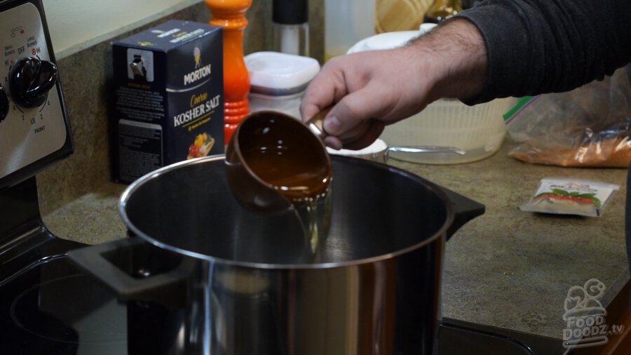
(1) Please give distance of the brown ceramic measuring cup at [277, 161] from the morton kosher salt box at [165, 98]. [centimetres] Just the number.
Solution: 25.9
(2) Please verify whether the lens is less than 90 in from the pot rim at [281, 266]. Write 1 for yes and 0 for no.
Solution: 1
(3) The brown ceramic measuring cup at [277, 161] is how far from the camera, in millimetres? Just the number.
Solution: 1246
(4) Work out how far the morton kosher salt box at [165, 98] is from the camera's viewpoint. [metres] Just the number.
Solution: 1.458
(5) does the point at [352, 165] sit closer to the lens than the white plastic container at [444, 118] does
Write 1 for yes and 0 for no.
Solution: 1
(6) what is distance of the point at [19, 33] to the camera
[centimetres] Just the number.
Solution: 123.6
